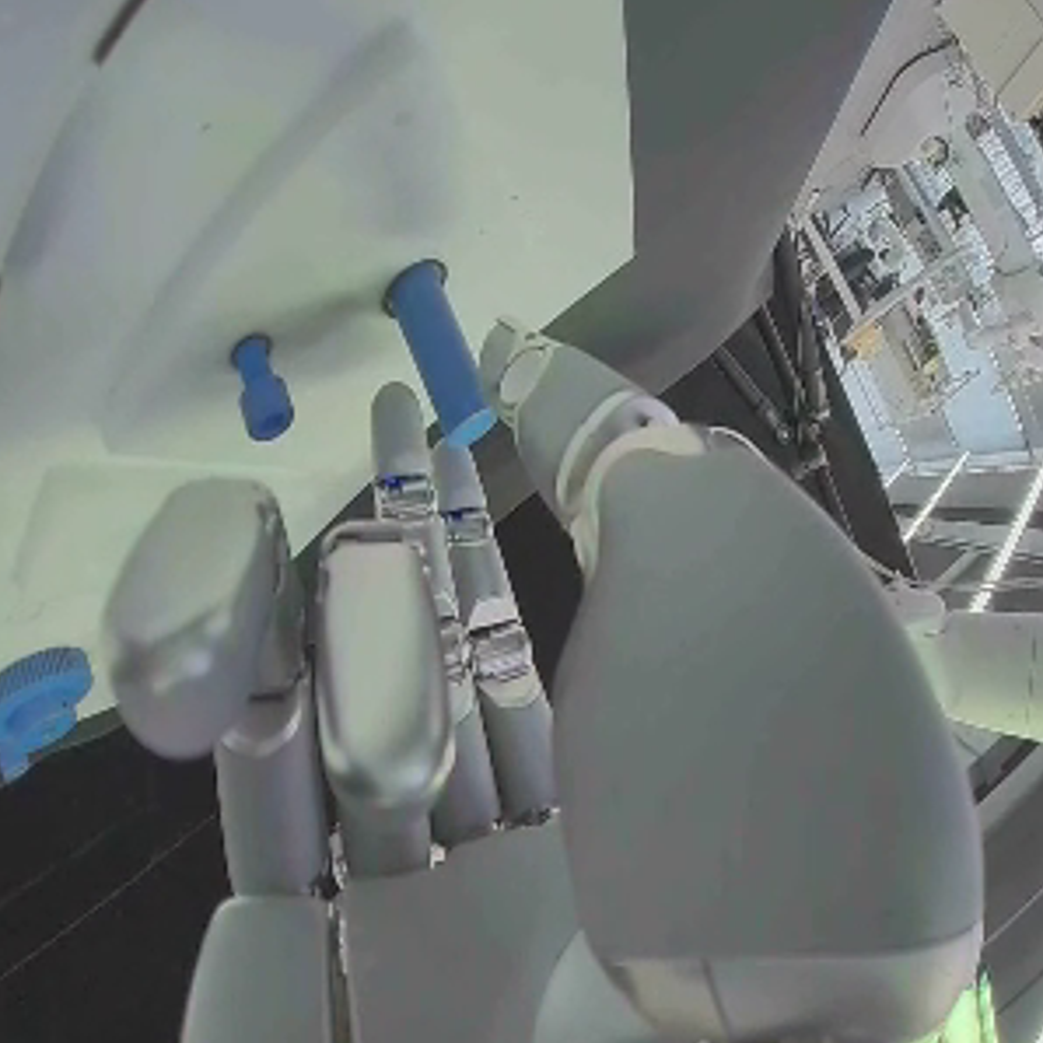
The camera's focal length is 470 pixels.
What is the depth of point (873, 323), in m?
2.67
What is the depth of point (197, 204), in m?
0.07
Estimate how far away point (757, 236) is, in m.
0.32
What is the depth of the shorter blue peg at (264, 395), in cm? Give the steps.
Physical size ~ 2.5 cm
Opposite edges: (249, 334), (275, 439)
Size in pixels = sqrt((275 - 249)**2 + (439 - 334)**2) = 108 px
Distance = focal length * physical size / size in pixels = 470 * 2.5 / 108 = 10.9 cm
